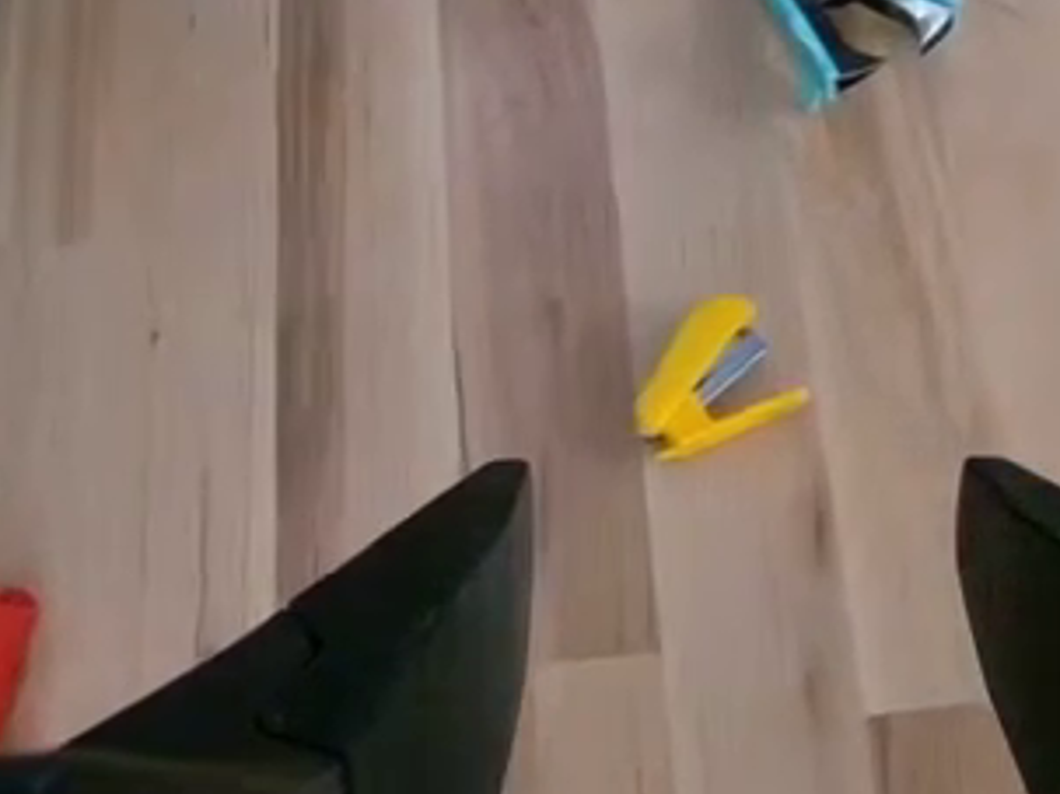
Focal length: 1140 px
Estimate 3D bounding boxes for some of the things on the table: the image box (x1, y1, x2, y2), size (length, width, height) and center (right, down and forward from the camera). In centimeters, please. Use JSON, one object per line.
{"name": "yellow mini stapler", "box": [637, 294, 812, 462], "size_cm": [3.8, 3.1, 1.7], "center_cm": [4.2, -0.3, 27.0]}

